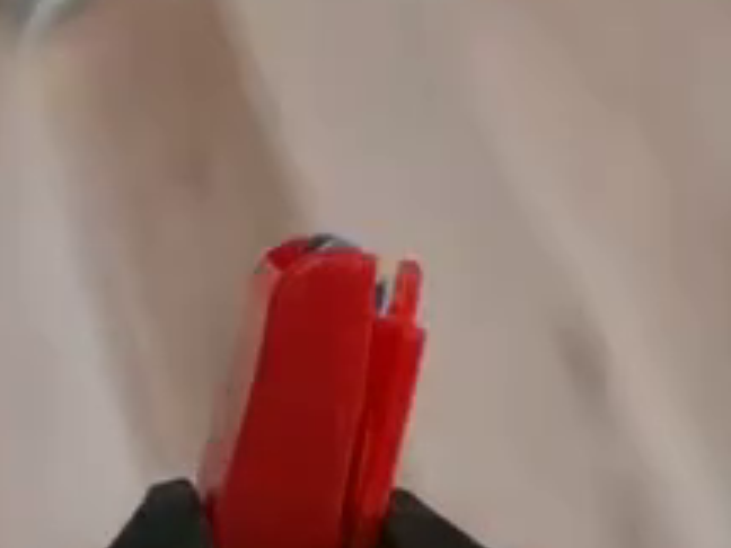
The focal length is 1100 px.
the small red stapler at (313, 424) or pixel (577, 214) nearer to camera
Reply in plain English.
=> In the depth comparison of the small red stapler at (313, 424) and pixel (577, 214), the closer one is the small red stapler at (313, 424).
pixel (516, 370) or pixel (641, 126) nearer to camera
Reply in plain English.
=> In the depth comparison of pixel (516, 370) and pixel (641, 126), the closer one is pixel (516, 370).
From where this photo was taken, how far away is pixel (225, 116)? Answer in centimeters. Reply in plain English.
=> From where the picture was taken, pixel (225, 116) is about 22.9 cm away.
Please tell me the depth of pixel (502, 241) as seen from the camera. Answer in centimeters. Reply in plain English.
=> The range from the camera to pixel (502, 241) is 22.2 cm.
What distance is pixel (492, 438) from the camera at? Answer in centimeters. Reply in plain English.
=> Looking through the camera, pixel (492, 438) is about 20.1 cm away.
